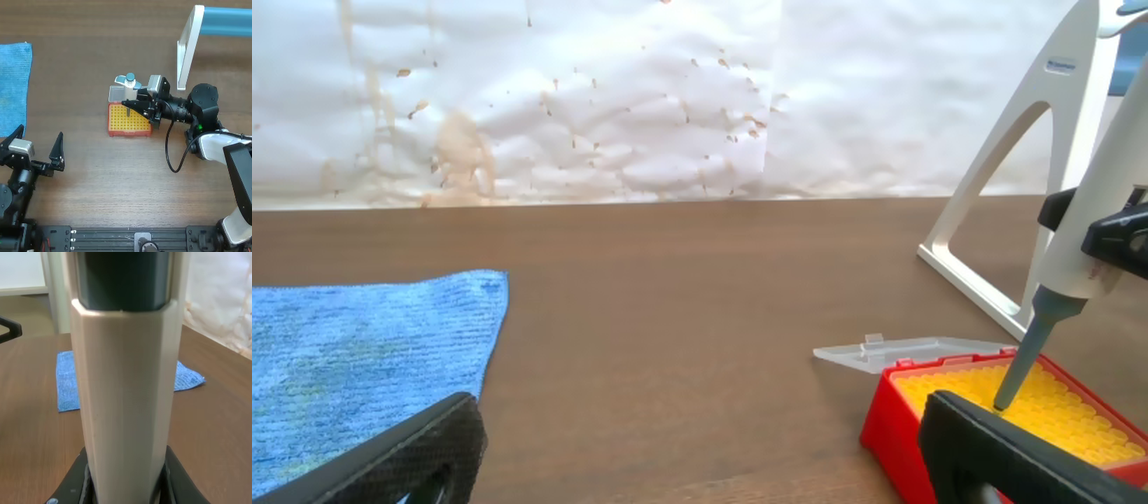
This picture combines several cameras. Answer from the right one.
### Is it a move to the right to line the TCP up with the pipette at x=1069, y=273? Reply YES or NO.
YES.

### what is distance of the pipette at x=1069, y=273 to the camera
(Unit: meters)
0.213 metres.

